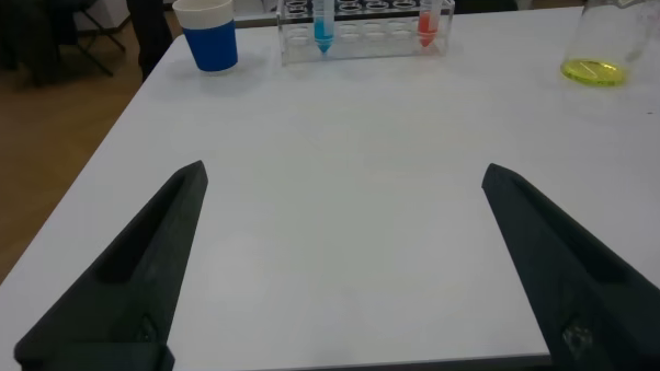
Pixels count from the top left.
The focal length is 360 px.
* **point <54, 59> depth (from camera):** 1981 millimeters
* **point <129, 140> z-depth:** 389 millimeters
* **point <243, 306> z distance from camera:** 239 millimeters
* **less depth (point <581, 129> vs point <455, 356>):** point <455, 356>
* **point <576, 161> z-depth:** 341 millimeters
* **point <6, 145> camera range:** 1651 millimeters
